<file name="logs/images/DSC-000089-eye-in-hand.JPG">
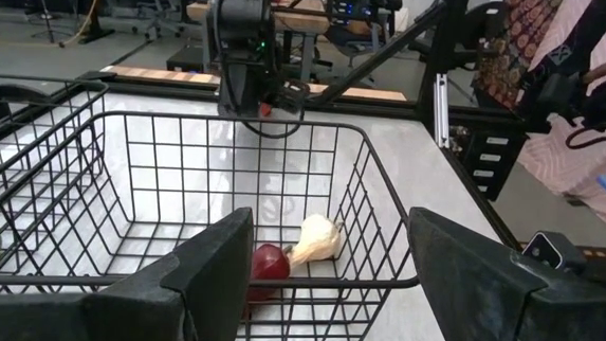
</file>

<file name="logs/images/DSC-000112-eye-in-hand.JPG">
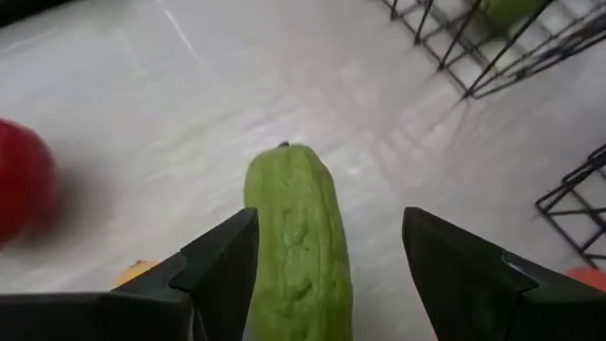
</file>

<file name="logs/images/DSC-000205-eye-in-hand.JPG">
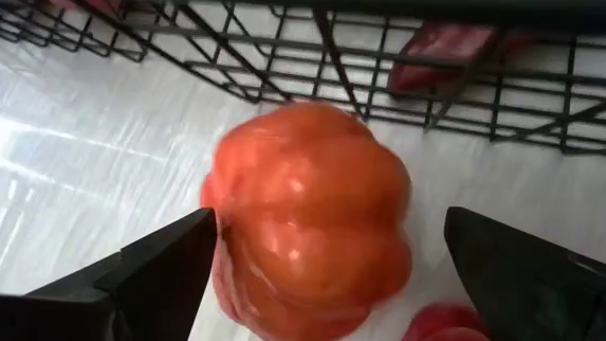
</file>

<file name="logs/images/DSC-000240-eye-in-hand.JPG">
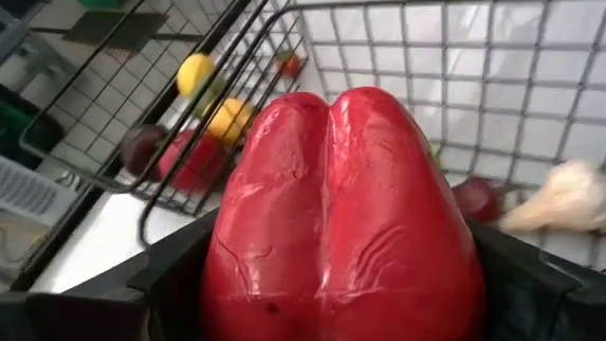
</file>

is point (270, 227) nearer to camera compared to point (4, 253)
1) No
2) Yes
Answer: 2) Yes
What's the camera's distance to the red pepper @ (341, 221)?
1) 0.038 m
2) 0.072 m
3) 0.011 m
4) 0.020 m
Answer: 2) 0.072 m
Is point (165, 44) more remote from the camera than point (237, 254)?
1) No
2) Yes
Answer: 2) Yes
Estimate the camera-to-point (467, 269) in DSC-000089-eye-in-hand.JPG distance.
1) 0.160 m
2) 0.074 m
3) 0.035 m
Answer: 2) 0.074 m
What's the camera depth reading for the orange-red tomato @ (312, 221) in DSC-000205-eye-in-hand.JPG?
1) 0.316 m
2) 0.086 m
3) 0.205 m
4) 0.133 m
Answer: 2) 0.086 m
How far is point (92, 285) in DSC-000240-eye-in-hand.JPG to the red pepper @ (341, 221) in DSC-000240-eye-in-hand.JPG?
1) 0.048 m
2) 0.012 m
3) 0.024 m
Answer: 1) 0.048 m
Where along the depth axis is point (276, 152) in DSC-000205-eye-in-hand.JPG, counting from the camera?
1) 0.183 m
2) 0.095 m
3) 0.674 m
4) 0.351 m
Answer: 2) 0.095 m
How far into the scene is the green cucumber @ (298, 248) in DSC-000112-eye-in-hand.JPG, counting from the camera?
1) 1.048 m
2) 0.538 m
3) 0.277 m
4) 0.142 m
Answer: 4) 0.142 m
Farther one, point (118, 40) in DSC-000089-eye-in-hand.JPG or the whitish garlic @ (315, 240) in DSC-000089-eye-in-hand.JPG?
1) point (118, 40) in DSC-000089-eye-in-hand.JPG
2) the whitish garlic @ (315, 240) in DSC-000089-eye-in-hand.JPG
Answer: 1) point (118, 40) in DSC-000089-eye-in-hand.JPG
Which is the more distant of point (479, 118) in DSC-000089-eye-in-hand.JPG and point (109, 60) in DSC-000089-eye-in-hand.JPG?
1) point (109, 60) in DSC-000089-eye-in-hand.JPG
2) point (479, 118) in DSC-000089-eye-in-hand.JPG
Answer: 1) point (109, 60) in DSC-000089-eye-in-hand.JPG
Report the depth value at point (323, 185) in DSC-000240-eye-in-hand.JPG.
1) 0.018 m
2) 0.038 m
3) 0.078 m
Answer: 3) 0.078 m
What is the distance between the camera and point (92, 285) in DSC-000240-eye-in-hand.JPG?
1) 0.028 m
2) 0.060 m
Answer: 2) 0.060 m
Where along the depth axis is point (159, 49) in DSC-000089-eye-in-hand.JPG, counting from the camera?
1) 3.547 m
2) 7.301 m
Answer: 1) 3.547 m
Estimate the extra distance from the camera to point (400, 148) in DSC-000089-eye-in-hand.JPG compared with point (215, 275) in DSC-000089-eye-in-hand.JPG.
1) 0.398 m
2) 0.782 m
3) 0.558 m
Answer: 3) 0.558 m
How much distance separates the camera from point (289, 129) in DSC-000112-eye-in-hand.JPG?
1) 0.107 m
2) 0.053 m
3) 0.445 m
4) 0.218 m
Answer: 4) 0.218 m
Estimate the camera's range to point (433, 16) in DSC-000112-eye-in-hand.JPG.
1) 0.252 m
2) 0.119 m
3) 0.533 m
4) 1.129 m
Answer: 1) 0.252 m
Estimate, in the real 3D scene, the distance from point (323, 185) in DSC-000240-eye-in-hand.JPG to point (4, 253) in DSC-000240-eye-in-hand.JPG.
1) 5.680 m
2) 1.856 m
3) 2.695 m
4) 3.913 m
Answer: 3) 2.695 m
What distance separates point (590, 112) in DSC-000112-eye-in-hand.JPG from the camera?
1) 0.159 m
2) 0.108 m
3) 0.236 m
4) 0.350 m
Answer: 3) 0.236 m
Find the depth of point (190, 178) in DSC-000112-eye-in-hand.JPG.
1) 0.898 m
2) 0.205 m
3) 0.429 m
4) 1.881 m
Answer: 2) 0.205 m
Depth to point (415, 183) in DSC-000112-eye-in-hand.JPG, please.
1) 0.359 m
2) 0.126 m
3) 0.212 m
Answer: 3) 0.212 m
